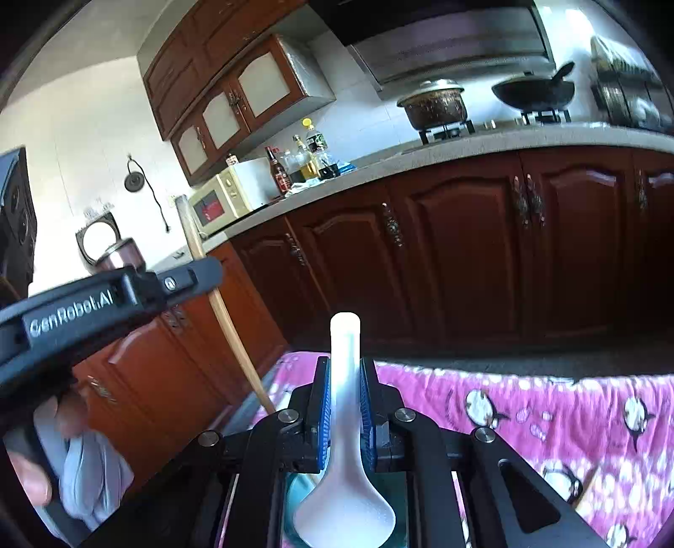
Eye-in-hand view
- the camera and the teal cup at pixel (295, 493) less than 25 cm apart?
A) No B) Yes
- B
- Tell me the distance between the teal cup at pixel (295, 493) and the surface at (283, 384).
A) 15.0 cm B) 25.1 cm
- B
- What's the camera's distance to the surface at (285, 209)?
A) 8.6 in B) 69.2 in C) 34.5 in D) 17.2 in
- C
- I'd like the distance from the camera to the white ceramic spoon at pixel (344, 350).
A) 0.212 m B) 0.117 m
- B
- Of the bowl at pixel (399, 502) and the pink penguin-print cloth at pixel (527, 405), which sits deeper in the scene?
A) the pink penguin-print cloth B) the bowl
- A
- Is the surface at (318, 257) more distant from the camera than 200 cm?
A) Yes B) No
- B
